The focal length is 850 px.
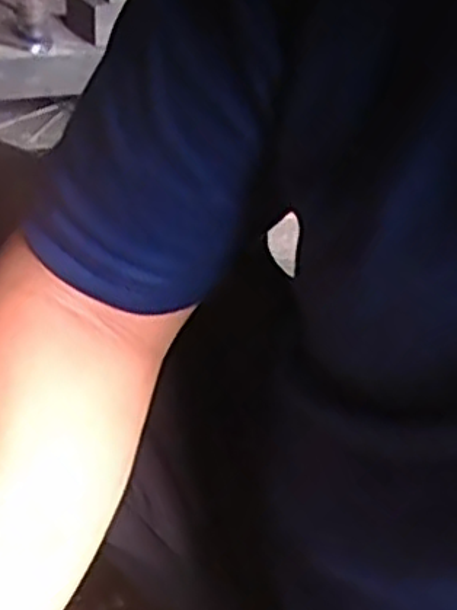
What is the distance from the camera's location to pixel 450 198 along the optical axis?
0.23 m

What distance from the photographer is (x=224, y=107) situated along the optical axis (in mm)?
293

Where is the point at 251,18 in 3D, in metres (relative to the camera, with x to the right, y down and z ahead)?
(0.007, -0.091, 0.272)

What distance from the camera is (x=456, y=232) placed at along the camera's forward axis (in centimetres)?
23.6

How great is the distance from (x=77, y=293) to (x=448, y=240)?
180mm

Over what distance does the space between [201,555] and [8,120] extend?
1060mm

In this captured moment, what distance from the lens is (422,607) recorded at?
28.8 centimetres

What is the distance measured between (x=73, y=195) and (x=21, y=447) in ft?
0.35

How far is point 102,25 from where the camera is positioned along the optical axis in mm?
1349

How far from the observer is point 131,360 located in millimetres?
386

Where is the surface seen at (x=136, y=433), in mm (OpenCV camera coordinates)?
(-43, 59, 388)

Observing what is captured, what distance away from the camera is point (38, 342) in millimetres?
357

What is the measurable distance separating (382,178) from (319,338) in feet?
0.28

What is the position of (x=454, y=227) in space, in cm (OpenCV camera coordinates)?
(6.0, -2.1, 23.5)

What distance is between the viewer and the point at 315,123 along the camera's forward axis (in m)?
0.27

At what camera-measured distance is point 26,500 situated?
341 millimetres
